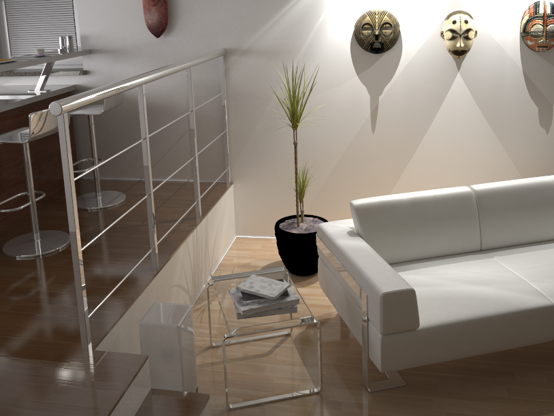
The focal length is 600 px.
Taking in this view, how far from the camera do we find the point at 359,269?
115 inches

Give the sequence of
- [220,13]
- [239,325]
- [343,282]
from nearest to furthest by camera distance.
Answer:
[239,325] → [343,282] → [220,13]

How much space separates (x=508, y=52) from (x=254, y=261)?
7.54 feet

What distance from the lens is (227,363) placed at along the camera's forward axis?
3.25m

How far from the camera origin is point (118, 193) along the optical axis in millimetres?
4470

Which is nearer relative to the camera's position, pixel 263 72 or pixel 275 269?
pixel 275 269

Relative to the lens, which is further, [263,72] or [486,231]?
[263,72]

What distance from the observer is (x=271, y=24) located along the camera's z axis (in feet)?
13.8

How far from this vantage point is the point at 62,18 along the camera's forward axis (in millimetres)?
4640

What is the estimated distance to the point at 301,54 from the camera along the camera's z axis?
4250 mm

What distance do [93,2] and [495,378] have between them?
12.1ft

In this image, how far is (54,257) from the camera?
11.4ft

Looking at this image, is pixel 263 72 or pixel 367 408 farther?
pixel 263 72

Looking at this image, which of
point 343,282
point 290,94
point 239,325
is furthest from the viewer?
point 290,94

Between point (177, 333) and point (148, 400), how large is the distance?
29 centimetres

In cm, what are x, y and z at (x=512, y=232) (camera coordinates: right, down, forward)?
(135, 13, 351)

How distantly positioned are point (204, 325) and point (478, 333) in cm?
154

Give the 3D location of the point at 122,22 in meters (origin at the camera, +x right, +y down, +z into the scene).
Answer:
(-1.20, -1.42, 4.42)

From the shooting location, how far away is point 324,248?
3.37 metres

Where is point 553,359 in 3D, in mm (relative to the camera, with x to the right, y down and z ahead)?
(1396, 751, 3203)

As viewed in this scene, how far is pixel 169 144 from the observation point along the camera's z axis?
4690 millimetres

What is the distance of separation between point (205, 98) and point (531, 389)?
2841 millimetres

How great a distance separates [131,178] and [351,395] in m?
2.65
